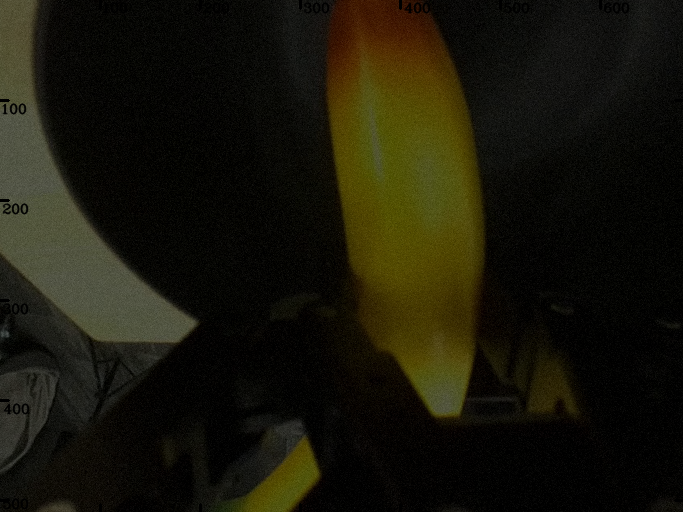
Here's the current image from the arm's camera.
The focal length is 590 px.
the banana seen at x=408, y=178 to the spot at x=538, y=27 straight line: 7.0 cm
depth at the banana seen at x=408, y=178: 13.3 cm
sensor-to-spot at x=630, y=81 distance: 17.2 cm
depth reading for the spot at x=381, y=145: 13.2 cm
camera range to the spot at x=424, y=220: 13.4 cm
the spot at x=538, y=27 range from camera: 16.7 cm
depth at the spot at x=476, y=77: 18.1 cm
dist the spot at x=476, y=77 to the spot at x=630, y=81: 4.3 cm
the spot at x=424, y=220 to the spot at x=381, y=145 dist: 1.9 cm
